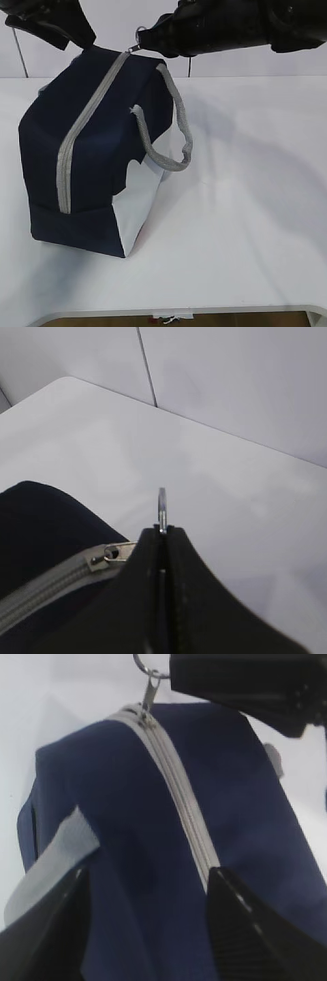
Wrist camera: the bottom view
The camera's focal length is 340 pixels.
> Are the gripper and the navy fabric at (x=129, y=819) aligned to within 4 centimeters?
yes
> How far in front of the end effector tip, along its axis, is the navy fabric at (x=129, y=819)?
about 1.2 inches
